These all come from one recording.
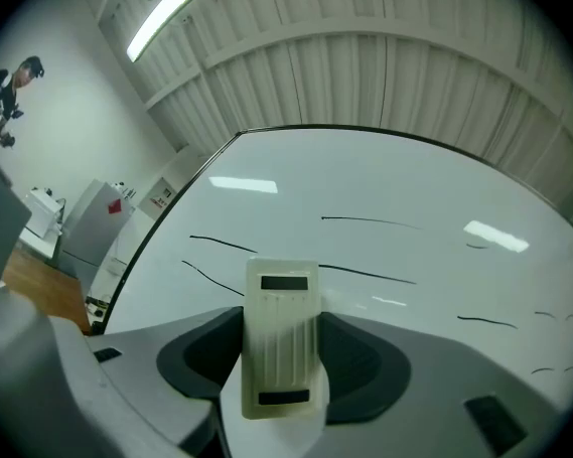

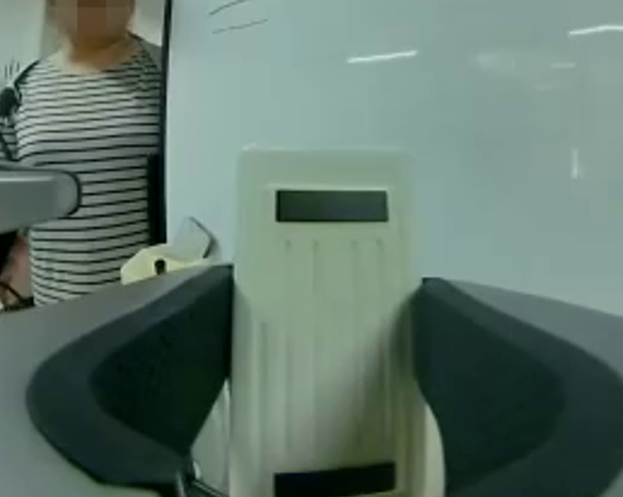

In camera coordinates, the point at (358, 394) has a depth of 10.3 centimetres.
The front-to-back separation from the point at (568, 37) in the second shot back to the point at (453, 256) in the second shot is 13.2 centimetres.
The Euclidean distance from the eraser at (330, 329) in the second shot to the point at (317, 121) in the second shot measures 39.9 centimetres.
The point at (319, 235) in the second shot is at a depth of 10.2 centimetres.
